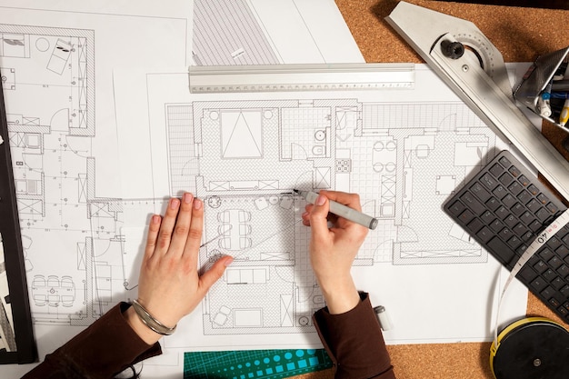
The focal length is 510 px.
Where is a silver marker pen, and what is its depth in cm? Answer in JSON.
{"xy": [343, 210], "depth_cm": 67.5}
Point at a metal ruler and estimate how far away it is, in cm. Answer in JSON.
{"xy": [301, 78], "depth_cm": 70.6}
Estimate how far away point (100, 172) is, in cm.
72.1
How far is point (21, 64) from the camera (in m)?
0.703
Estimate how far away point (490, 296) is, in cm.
75.5
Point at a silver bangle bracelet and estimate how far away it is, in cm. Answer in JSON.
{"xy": [152, 320], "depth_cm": 70.0}
